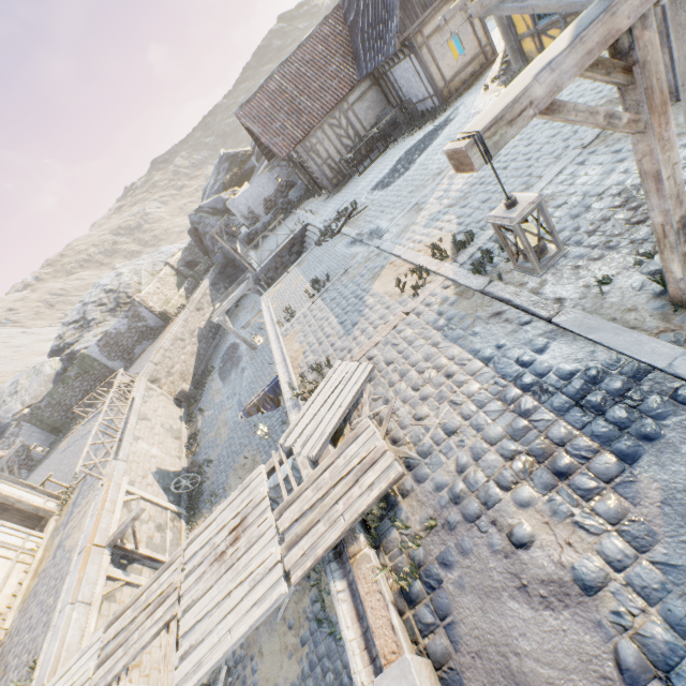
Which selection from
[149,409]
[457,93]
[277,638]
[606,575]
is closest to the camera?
[606,575]

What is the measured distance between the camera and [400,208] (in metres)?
10.8

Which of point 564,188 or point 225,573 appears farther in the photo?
point 564,188

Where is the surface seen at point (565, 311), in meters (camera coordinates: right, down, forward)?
(2.88, -0.41, 4.45)

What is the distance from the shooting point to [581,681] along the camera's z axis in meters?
2.48

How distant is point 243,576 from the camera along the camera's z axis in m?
4.87

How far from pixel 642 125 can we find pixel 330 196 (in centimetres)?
1761

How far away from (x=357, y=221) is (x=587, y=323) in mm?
9989

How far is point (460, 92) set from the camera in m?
14.7

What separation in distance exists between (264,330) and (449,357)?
18.2 metres

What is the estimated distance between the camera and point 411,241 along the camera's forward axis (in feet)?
28.9

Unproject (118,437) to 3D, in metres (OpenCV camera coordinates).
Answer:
(-9.80, 4.14, 14.97)

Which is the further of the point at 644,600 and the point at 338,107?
the point at 338,107

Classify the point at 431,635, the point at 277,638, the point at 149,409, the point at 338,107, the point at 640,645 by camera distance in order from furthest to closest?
the point at 149,409, the point at 338,107, the point at 277,638, the point at 431,635, the point at 640,645

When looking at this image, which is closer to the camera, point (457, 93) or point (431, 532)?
point (431, 532)

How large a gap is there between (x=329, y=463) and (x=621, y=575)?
11.3ft

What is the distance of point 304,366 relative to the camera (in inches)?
326

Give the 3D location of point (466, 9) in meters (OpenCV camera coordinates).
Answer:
(3.65, -9.86, 10.12)

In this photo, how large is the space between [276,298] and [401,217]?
581 cm

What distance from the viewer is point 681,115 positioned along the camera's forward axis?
5.39m

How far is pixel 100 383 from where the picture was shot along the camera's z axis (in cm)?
2814

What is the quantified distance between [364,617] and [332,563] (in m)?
0.79

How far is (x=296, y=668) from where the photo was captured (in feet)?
23.7
